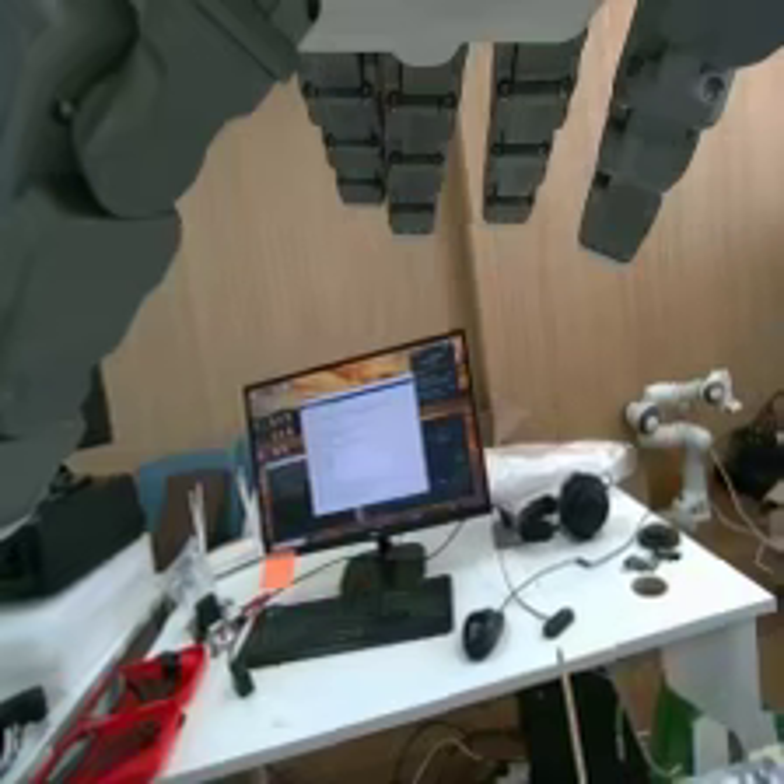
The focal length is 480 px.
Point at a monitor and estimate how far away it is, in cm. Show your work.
Pixel: (383, 446)
Opposite edges: (254, 465), (478, 424)
Apparent span = √((478 − 254)² + (465 − 424)²) = 228 px
Physical span ≈ 52.5 cm
Depth = focal length × physical span / apparent span = 480 × 52.5 / 228 = 110.5 cm
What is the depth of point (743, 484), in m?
2.81
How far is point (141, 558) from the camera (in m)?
1.29
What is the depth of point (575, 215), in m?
2.59
